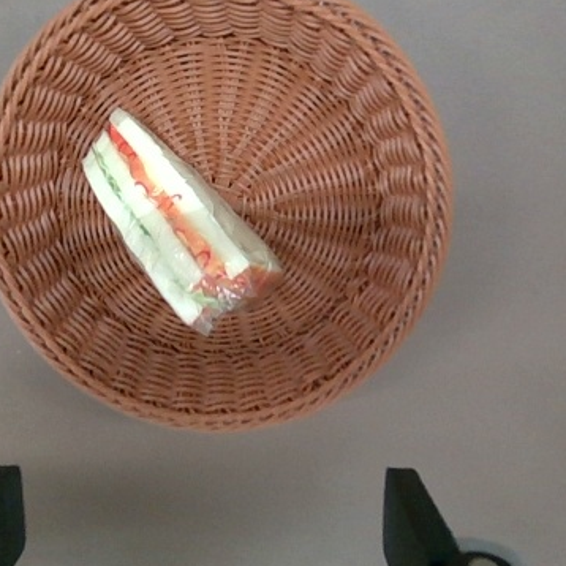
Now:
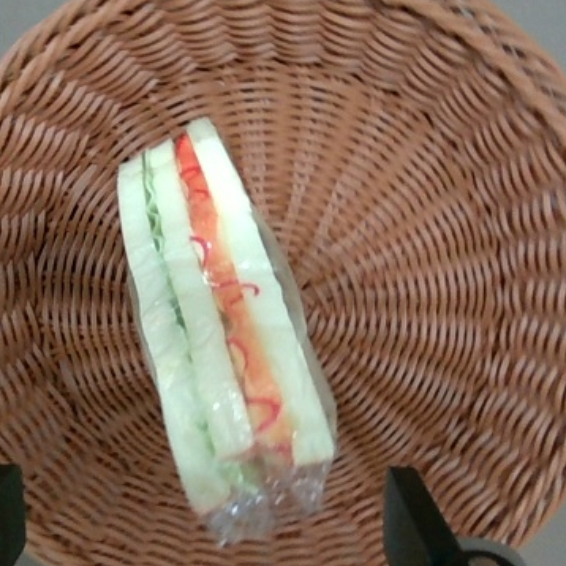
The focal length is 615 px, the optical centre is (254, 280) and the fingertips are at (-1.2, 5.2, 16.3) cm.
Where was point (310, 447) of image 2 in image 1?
[234, 266]
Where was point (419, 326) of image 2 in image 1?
[316, 178]
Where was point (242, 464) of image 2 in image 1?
[202, 290]
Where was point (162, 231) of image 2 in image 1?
[119, 188]
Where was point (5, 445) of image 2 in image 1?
[92, 359]
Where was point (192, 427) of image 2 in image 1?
[170, 283]
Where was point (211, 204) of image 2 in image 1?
[138, 159]
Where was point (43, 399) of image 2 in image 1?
[104, 327]
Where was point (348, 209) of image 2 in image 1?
[233, 124]
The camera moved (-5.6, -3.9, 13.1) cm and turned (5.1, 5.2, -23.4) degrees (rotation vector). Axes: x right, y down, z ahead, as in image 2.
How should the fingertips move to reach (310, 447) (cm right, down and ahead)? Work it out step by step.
Same point in image 1: (234, 266)
Lens distortion: small
Corrected for the turn = (234, 266) rotated by (-5.1, -5.2, 23.4) degrees = (175, 301)
Shift in y = 301 - 447 = -146 px
Pixels from centre = 301 - 280 = 21 px
Depth = (focal length × move down - pixels from centre × move ahead) / shift = (615 × (-3.9) - 21 × 13.1) / (-146) = (-2398.5 - 275.1) / (-146) = -2673.6 / (-146) = 18.3 cm
Right of the camera = (x - centre x) × depth / focal length = (310 - 254) × 18.3 / 615 = 1.7 cm
Down from the camera = (y - centre y) × depth / focal length = (447 - 280) × 18.3 / 615 = 5.0 cm
From the fingertips = (right, down, depth) - fingertips = (1.7, 5.0, 18.3) - (-1.2, 5.2, 16.3) = (2.9, -0.2, 2.0) cm
Between the fingers? no
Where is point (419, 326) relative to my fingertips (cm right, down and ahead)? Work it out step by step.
Same point in image 1: (316, 178)
Lens distortion: small
Corrected for the turn = (316, 178) rotated by (-5.1, -5.2, 23.4) degrees = (285, 254)
Shift in x = 285 - 419 = -134 px
Pixels from centre = 285 - 254 = 31 px
Depth = (focal length × move right - pixels from centre × move ahead) / shift = (615 × (-5.6) - 31 × 13.1) / (-134) = (-3444 - 406.1) / (-134) = -3850.1 / (-134) = 28.7 cm
Right of the camera = (x - centre x) × depth / focal length = (419 - 254) × 28.7 / 615 = 7.7 cm
Down from the camera = (y - centre y) × depth / focal length = (326 - 280) × 28.7 / 615 = 2.1 cm
From the fingertips = (right, down, depth) - fingertips = (7.7, 2.1, 28.7) - (-1.2, 5.2, 16.3) = (8.9, -3.1, 12.4) cm
Between the fingers? no
